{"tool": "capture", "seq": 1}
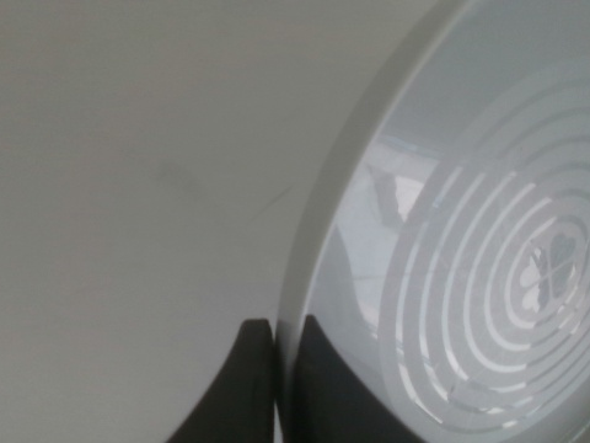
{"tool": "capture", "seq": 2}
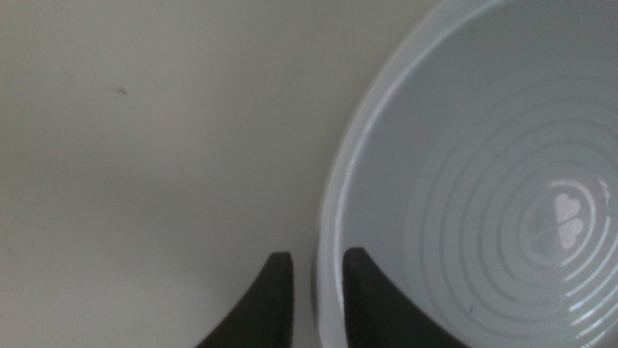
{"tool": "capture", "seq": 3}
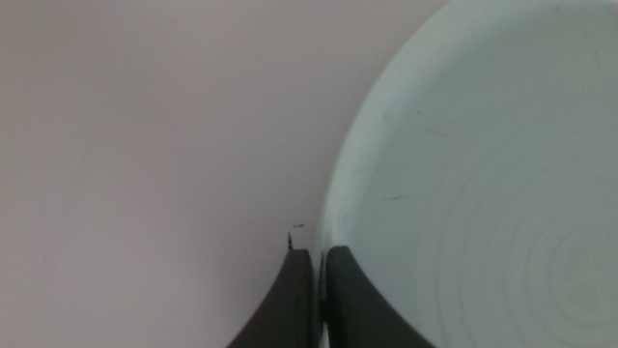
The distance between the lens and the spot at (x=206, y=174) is 15cm.
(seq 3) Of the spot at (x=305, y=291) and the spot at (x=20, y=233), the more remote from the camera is the spot at (x=20, y=233).
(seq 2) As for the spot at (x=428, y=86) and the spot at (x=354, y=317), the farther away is the spot at (x=428, y=86).
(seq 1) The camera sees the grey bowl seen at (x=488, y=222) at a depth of 16cm.
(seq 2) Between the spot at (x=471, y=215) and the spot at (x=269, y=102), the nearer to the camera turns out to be the spot at (x=269, y=102).
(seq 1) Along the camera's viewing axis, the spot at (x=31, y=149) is 18cm out.
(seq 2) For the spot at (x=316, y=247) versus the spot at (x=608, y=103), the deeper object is the spot at (x=608, y=103).
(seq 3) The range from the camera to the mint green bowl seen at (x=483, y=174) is 16cm.
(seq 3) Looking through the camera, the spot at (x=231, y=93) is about 15cm away.
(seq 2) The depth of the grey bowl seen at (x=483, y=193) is 16cm.
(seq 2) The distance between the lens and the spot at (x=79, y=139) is 12cm.
